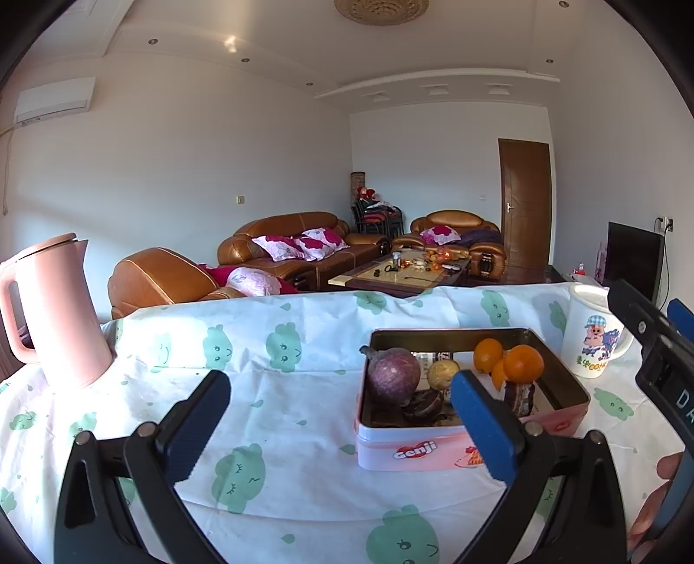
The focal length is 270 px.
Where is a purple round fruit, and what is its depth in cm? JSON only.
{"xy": [394, 372], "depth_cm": 20.3}
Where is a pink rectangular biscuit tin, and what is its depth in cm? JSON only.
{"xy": [372, 441], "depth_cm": 15.7}
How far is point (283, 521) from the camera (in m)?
0.13
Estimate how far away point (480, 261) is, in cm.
293.5
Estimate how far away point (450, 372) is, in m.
0.22
